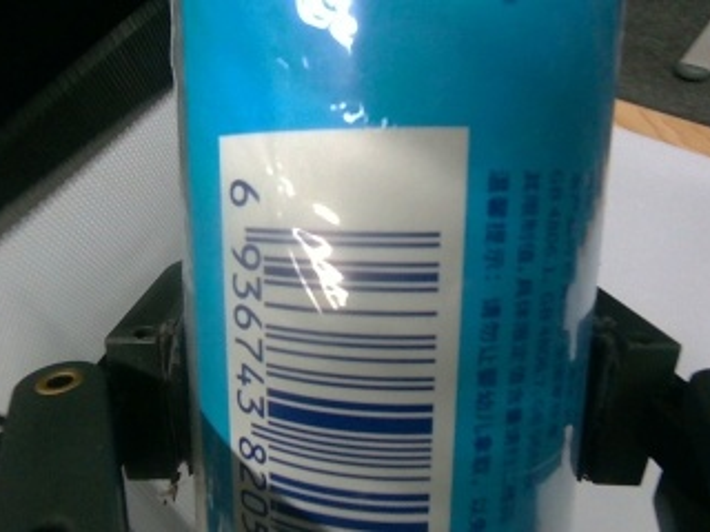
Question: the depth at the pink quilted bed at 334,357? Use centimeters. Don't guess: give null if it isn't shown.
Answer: null

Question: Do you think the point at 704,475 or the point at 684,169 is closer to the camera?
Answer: the point at 704,475

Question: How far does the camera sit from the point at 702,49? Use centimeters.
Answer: approximately 116.0 cm

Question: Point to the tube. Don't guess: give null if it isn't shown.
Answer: 380,222

